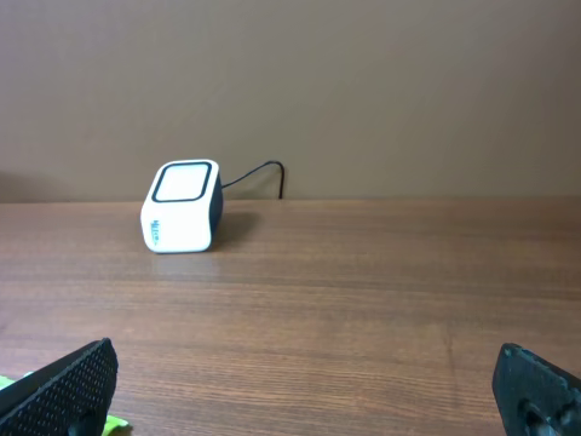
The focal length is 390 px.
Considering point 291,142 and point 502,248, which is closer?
point 502,248

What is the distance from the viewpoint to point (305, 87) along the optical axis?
55.9cm

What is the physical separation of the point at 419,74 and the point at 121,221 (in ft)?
1.600

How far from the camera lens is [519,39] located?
485 mm

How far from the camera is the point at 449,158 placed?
568 millimetres

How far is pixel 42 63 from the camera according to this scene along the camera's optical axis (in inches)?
23.98

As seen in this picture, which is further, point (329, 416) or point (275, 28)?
point (275, 28)

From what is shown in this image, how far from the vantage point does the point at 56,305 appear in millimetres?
435

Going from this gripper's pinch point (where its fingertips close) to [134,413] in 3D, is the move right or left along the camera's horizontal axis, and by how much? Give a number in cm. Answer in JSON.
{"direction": "left", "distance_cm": 12.1}

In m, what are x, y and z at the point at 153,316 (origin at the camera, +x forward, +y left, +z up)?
(0.402, 0.139, -0.100)

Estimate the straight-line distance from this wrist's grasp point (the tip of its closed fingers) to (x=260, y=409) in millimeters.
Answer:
226

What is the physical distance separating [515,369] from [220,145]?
22.74 inches

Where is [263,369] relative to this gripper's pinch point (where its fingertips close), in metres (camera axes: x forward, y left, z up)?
(0.231, 0.026, -0.091)

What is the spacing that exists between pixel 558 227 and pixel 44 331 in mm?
601

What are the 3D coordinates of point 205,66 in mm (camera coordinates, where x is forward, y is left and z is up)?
(569, 123, 219)

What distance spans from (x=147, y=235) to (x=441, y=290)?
0.356m

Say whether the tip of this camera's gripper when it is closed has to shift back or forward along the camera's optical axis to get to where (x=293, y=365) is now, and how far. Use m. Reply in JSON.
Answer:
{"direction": "forward", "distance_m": 0.233}

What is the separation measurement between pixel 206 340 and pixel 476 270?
29.0 cm

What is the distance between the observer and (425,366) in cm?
31.3

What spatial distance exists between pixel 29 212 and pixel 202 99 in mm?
366

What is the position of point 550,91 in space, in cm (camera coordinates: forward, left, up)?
(50.6, -34.6, 16.9)

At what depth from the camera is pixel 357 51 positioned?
525mm

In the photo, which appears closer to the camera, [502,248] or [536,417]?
[536,417]

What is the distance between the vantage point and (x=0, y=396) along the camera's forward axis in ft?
0.219

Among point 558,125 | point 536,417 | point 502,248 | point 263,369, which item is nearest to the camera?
point 536,417

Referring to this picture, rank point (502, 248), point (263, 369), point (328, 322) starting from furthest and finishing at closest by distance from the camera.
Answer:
point (502, 248) > point (328, 322) > point (263, 369)

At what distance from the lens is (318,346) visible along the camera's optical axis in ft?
1.127
